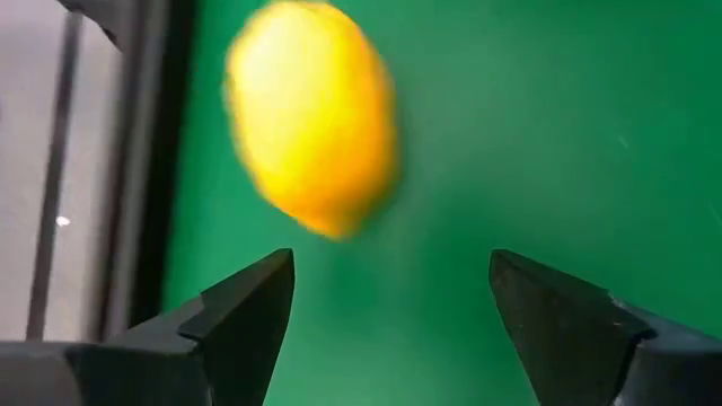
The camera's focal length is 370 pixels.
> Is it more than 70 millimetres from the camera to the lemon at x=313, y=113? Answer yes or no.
yes
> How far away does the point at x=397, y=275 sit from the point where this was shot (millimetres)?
about 127 millimetres
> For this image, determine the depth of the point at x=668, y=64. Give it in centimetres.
about 11.1 centimetres
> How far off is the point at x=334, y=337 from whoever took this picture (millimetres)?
about 131 millimetres
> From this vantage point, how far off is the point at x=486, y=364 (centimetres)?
about 12.0 centimetres
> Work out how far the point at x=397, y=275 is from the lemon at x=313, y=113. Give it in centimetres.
about 6.2 centimetres
